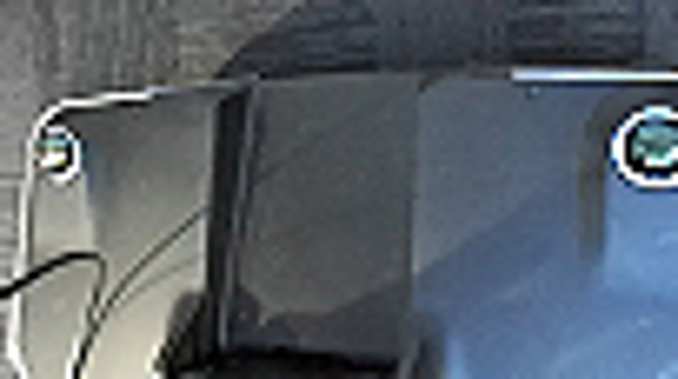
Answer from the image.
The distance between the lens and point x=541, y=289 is 0.411m.
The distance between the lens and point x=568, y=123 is 0.405m.
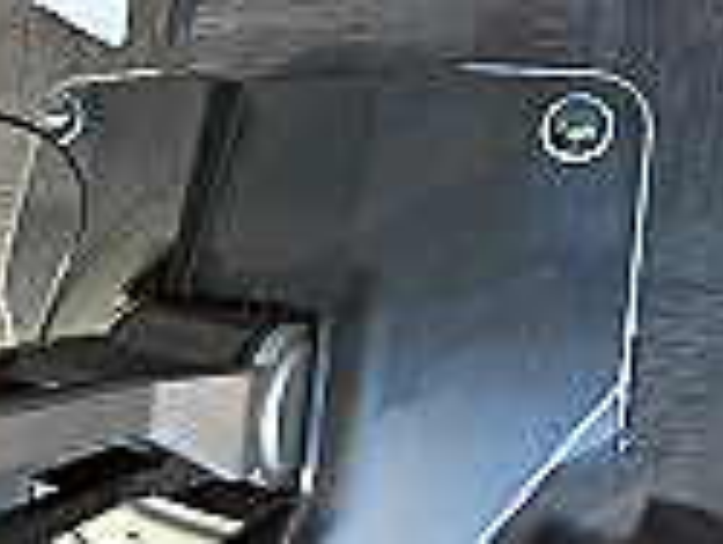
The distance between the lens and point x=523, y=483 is 0.374m.
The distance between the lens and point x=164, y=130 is 0.545m.
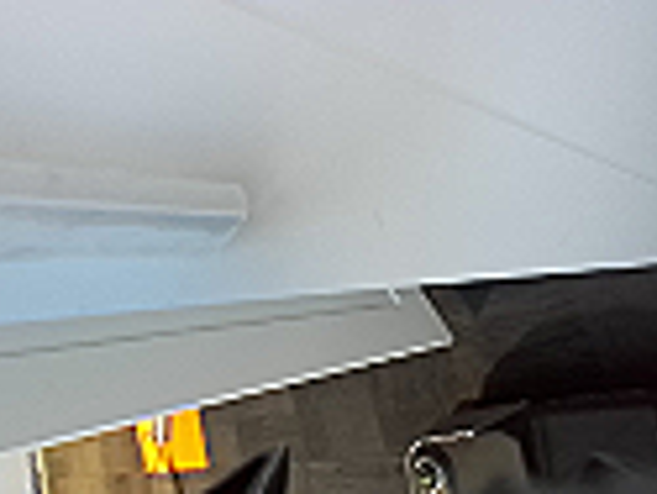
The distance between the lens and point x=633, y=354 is 0.798m.
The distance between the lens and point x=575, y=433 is 0.665m.
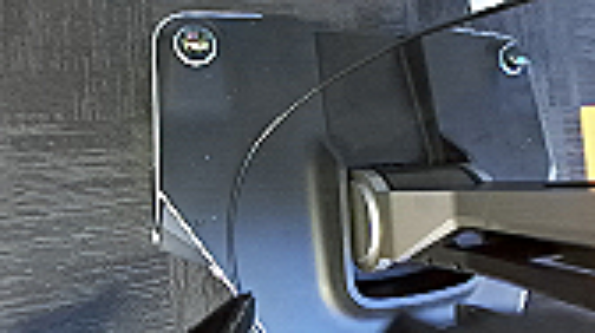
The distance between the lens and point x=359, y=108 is 0.511m.
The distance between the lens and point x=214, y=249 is 0.385m.
